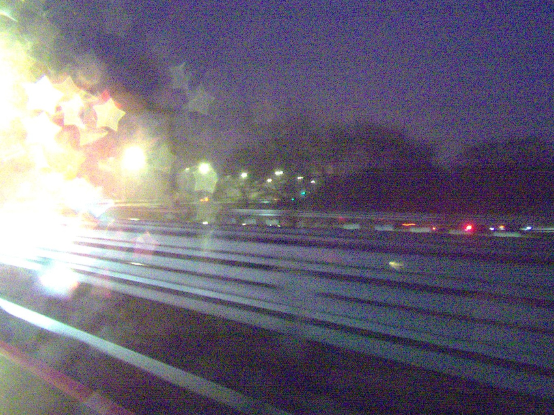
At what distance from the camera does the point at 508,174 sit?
184 ft

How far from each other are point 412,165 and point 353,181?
16.6ft

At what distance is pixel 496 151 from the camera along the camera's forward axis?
5515 centimetres

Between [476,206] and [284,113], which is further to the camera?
[284,113]

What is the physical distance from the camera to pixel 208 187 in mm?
42064

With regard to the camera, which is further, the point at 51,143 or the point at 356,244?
the point at 51,143

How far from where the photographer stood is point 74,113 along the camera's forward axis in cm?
1894

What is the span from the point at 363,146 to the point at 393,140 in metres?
2.69

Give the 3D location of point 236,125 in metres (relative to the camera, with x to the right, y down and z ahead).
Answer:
(-3.08, -6.01, 30.07)

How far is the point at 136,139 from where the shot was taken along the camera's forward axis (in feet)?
74.0

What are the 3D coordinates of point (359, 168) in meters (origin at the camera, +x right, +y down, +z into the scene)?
(6.94, -3.23, 35.52)

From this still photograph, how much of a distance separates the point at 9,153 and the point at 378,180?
72.2 meters

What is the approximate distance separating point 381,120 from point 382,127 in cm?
188

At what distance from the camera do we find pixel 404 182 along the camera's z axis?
1160 inches

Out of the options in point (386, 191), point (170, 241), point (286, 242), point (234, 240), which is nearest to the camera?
point (286, 242)

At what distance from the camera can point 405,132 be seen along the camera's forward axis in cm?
3126

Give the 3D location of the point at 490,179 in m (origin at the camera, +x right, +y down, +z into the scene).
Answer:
(28.51, -3.73, 58.37)

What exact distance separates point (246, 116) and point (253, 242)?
20461 millimetres

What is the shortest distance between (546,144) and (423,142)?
32854 millimetres

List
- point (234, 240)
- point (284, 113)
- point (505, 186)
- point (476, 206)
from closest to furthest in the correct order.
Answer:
1. point (234, 240)
2. point (476, 206)
3. point (284, 113)
4. point (505, 186)

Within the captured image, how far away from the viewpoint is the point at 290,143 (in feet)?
100

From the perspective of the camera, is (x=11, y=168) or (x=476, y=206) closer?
(x=476, y=206)

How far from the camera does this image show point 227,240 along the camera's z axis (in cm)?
1281
